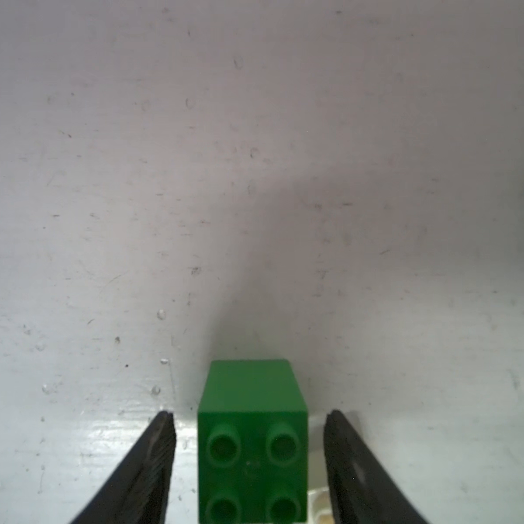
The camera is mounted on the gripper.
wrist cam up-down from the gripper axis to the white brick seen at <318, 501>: Down 2.9cm.
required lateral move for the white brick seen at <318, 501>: Right.
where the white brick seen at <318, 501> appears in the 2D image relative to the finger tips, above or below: Below.
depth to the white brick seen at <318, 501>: 10.3cm.
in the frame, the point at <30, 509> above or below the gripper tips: Below.
